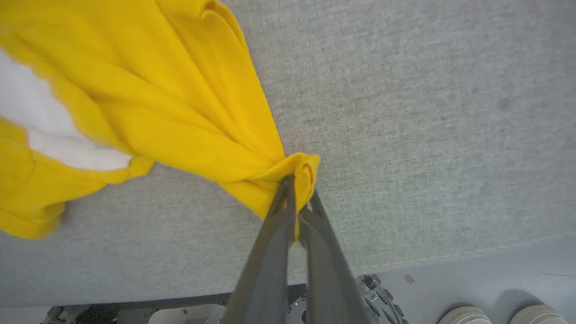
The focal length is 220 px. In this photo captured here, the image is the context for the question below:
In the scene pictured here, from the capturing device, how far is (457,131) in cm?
10.6

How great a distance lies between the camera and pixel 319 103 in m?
0.103

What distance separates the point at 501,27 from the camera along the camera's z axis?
90mm

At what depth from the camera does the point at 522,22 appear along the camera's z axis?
0.299 ft
